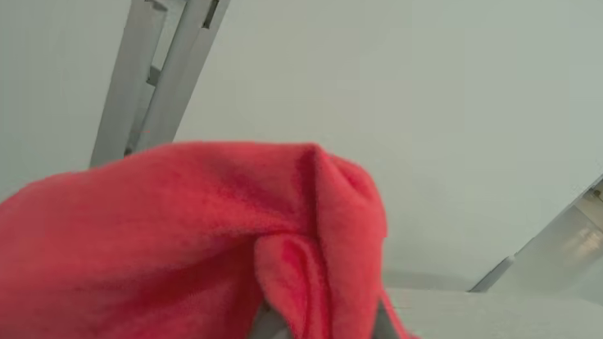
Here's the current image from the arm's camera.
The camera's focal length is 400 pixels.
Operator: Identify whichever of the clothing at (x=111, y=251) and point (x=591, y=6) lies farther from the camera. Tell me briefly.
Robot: It's point (x=591, y=6).
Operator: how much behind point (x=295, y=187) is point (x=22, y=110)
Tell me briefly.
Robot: Depth difference is 331 millimetres.
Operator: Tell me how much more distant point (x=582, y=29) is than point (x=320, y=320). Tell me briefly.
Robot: Point (x=582, y=29) is farther by 529 millimetres.
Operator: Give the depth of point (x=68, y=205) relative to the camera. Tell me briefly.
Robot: Depth: 96 millimetres.
